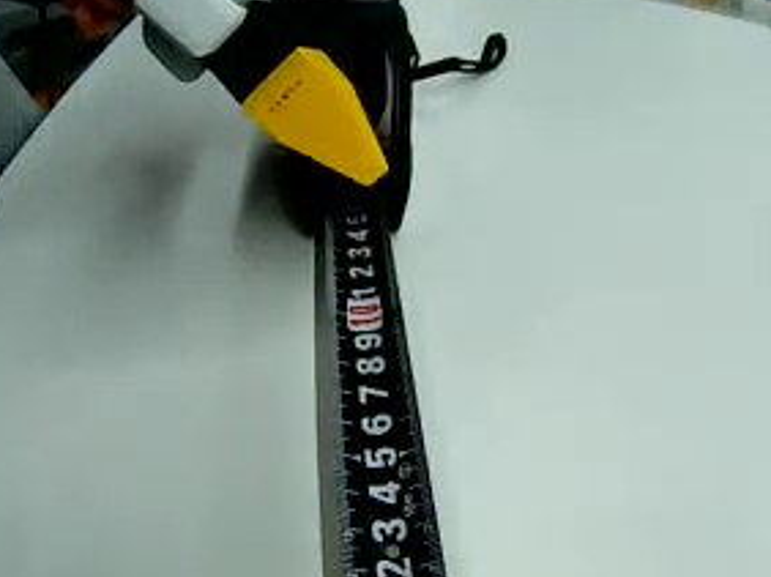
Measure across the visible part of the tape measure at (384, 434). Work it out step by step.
Actual size: about 2.2 cm
Edges: (331, 443), (420, 429)
Apparent size = sqrt((420 - 331)^2 + (443 - 429)^2) = 90 px
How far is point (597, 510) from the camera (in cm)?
14.7
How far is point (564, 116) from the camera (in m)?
0.297
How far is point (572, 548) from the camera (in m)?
0.139
